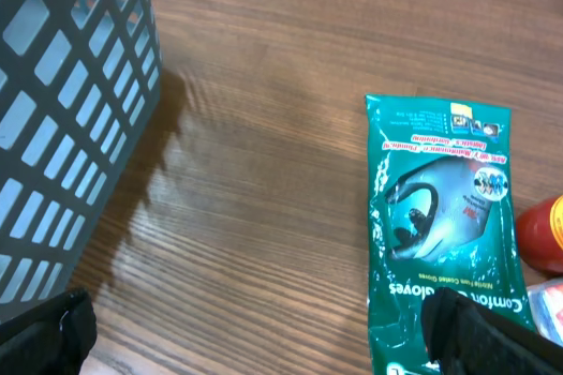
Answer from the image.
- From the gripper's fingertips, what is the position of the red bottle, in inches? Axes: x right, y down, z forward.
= (8.9, 0.0, 6.5)
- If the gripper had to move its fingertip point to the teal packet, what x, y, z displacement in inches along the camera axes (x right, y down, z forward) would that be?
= (6.1, -0.6, 8.1)
